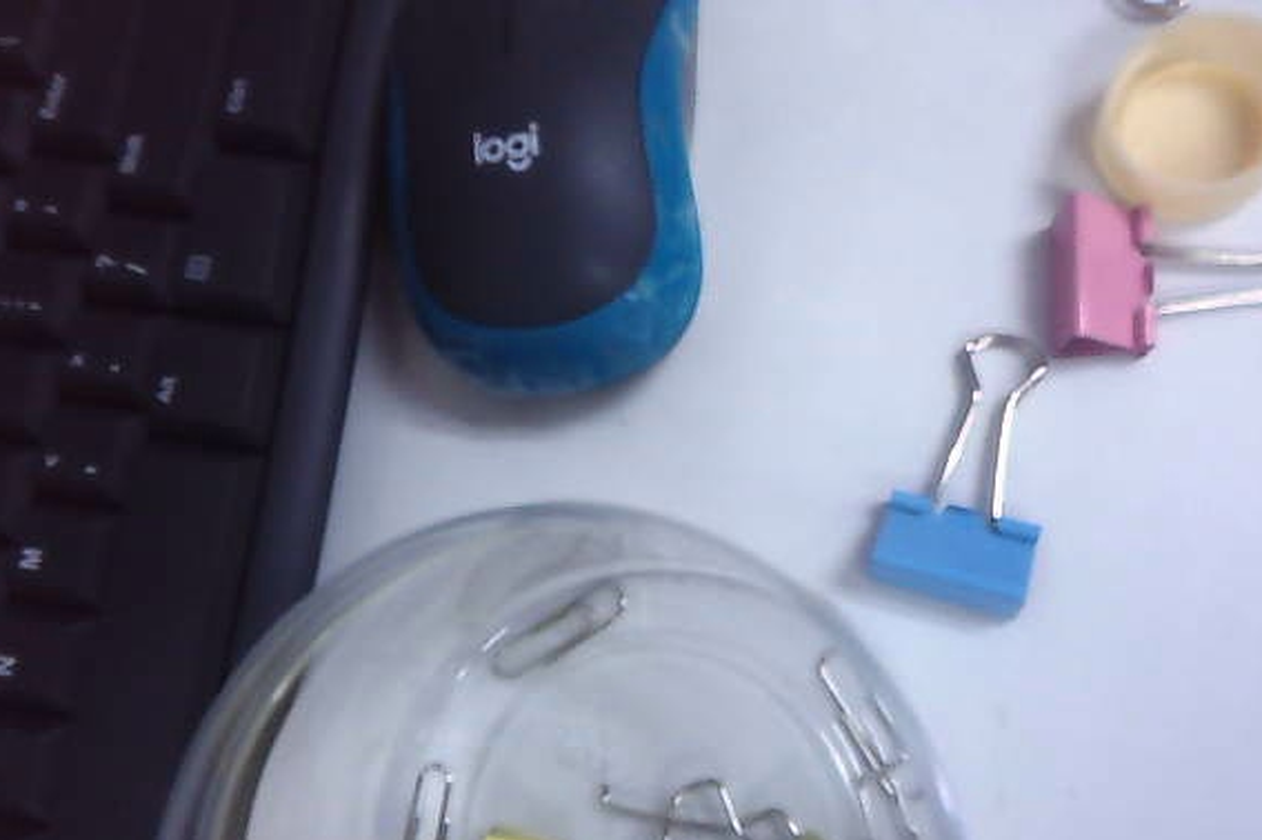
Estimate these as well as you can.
If I put my fingers on the right side of the blue clip at (954, 554), from the camera's view, are they between the blue clip at (954, 554) and the blue-and-black mouse?
A: no
B: yes
A
Which side of the blue-and-black mouse, left or right in the camera view, faces away from the pink clip at (1100, 272)?
A: left
B: right
A
If this photo were flipped top-to-bottom, on which side of centre would the blue clip at (954, 554) be: left or right?
A: right
B: left
A
